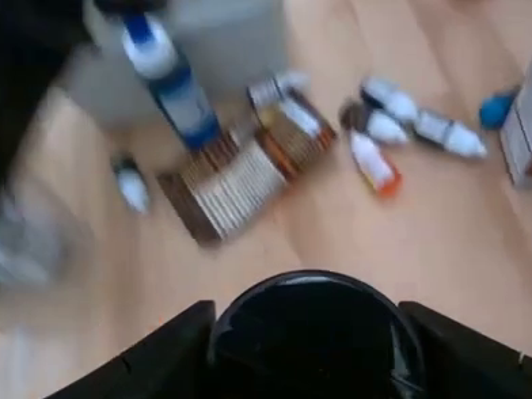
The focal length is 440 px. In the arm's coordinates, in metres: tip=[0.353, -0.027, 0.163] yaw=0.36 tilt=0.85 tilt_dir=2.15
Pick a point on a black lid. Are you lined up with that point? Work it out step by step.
Black lid: pixel (238, 367)
Spot straight below the gripper: (308, 324)
Gap right in the image ≈ -0.010 m
Gap up in the image ≈ -0.015 m
Image right, in the arm's axes = (cos(yaw), sin(yaw)) = (cos(0.36), sin(0.36)) = (0.936, 0.352)
Image up, in the arm's axes = (-sin(yaw), cos(yaw)) = (-0.352, 0.936)
Move = gap right × image right + gap up × image up = -0.010 × (0.936, 0.352) + (-0.015) × (-0.352, 0.936) = (-0.004, -0.018) m
Goal = tip + move = (0.353, -0.027) + (-0.004, -0.018) = (0.349, -0.045) m
Distance to move = √((-0.004)² + (-0.018)²) = 0.018 m
Lined up (within 0.02 m)? 0.018 < 0.02, so yes
